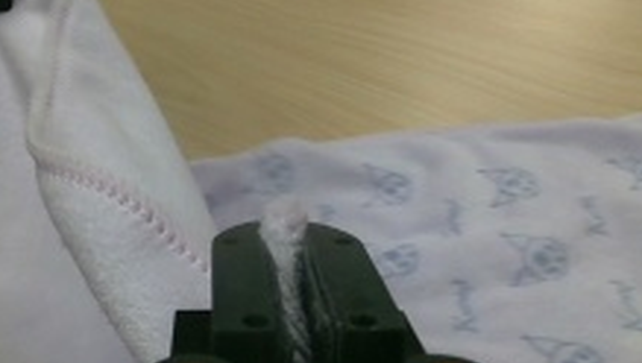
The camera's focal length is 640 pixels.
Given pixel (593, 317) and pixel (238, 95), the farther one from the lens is pixel (238, 95).
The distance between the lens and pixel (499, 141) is 13.7 inches.
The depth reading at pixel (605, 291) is 10.6 inches.
